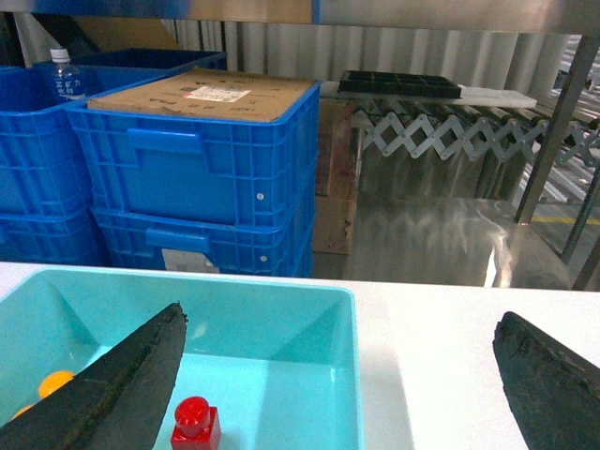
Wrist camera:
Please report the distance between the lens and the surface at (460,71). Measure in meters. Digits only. 1.895
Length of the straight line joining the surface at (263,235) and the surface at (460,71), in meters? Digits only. 1.783
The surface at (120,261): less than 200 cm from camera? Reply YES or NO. YES.
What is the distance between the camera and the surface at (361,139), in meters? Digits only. 1.384
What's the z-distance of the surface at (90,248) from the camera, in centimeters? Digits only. 63.9
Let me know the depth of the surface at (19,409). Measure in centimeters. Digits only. 35.7
